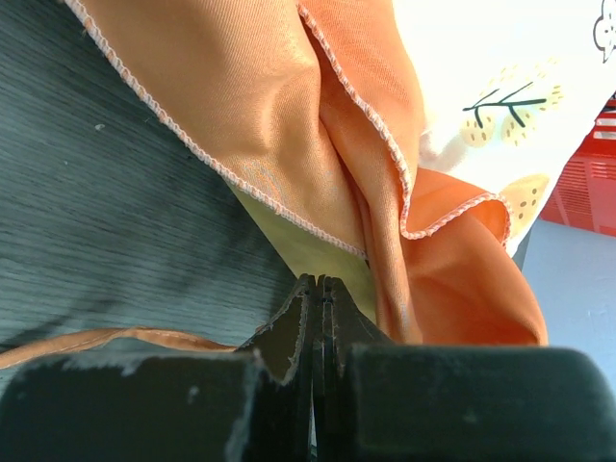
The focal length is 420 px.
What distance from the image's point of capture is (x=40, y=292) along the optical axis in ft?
0.52

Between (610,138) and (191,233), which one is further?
(610,138)

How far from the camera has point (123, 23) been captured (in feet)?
0.30

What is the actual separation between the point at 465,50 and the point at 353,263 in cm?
7.7

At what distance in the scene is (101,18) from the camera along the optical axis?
93 millimetres

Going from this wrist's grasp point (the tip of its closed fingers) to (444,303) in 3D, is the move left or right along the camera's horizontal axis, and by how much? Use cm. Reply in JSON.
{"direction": "right", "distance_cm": 4.2}

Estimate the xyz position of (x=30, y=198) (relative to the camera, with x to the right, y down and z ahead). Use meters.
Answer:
(-0.098, -0.011, 0.151)

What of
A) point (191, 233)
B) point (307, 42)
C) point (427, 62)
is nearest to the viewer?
point (307, 42)

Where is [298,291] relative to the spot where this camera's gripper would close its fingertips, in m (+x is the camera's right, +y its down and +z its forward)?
(-0.007, -0.001, -0.025)

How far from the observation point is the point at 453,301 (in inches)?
5.46

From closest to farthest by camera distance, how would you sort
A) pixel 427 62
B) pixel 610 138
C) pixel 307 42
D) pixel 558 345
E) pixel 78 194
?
pixel 307 42 → pixel 427 62 → pixel 78 194 → pixel 610 138 → pixel 558 345

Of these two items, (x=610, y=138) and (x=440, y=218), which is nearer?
(x=440, y=218)

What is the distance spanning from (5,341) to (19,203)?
0.05m

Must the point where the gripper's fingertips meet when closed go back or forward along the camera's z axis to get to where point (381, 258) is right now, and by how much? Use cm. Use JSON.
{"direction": "back", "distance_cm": 2.3}

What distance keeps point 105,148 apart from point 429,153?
4.92 inches

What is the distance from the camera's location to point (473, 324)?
0.14 m

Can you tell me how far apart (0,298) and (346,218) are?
124 mm

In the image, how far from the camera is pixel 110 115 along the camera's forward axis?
6.56 inches

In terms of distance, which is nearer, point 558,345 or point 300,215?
point 300,215

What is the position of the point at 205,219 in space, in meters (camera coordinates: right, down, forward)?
(-0.051, -0.006, 0.209)

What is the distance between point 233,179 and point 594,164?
50.8 cm

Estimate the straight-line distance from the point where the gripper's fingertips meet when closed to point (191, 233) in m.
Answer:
0.08

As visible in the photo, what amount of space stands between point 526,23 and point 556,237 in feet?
2.71

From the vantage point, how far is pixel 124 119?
17.1 centimetres

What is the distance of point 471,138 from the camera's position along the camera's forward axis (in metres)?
0.14

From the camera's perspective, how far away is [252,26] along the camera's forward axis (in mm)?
88

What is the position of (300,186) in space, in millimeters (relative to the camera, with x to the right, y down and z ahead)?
(-2, -13, 121)
